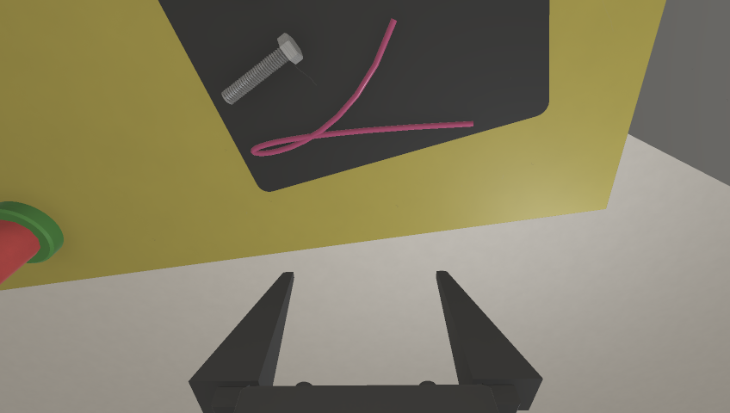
sideways offset of the bolt from fingertips = Left: 4.0 inches.
required TCP move to reach point x=136, y=74 = Left: 9.6 inches / up: 1.4 inches / forward: 10.6 inches.
gripper advance to level with the bolt = 10.0 inches.
remaining stroke from the gripper tips to point x=510, y=126 = 11.2 inches.
sideways and up-down fingertip shift to point x=147, y=27 = Left: 8.5 inches / up: 3.2 inches.
point x=510, y=126 left-right relation to gripper = Right.
point x=147, y=27 along-axis distance ahead of gripper = 10.7 inches.
